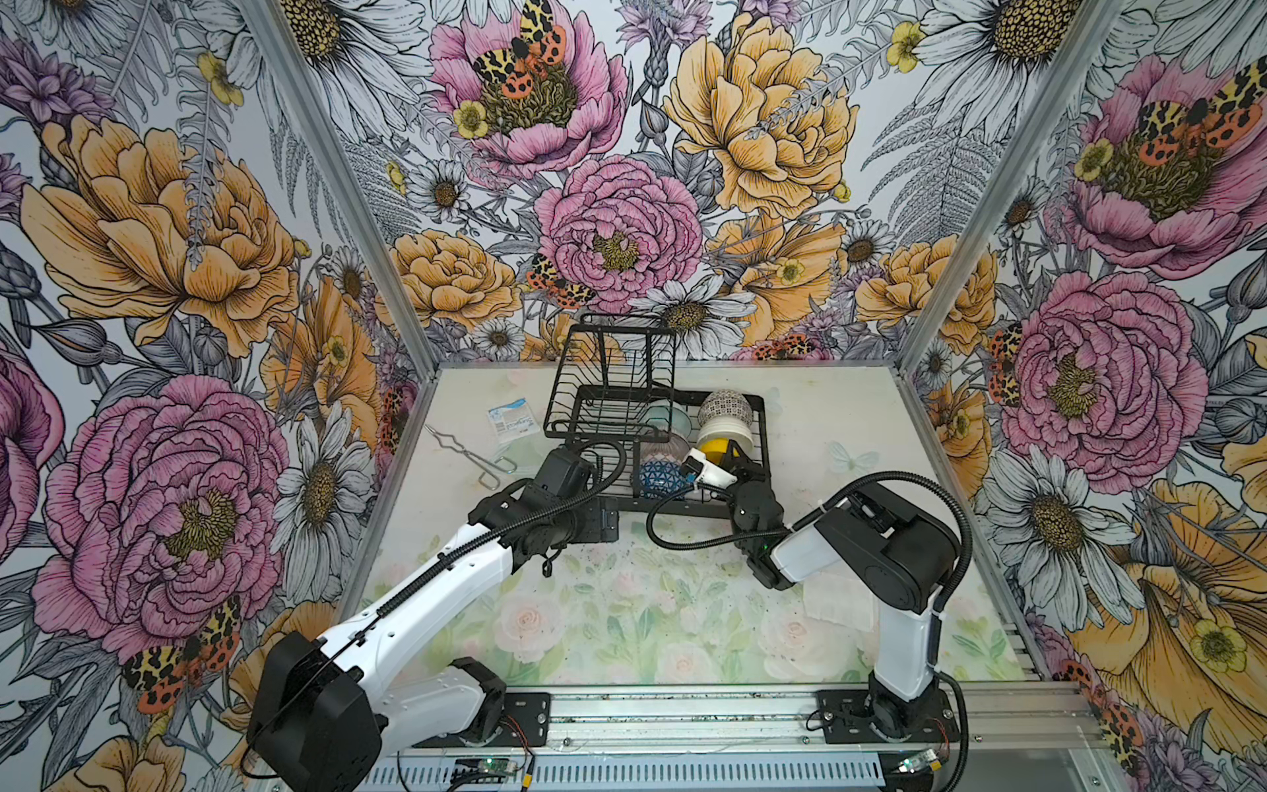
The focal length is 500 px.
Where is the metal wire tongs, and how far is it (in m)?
(503, 462), 1.058 m
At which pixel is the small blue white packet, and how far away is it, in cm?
(511, 420), 112.0 cm
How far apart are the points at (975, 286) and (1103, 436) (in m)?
0.410
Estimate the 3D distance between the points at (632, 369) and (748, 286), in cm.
35.5
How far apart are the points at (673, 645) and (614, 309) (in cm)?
71.2
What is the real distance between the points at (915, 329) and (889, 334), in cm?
5.8
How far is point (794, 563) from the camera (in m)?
0.705
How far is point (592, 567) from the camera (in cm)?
90.9
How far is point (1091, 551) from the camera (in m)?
0.768
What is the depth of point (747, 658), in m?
0.815
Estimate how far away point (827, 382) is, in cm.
121.9
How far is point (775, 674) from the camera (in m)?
0.804
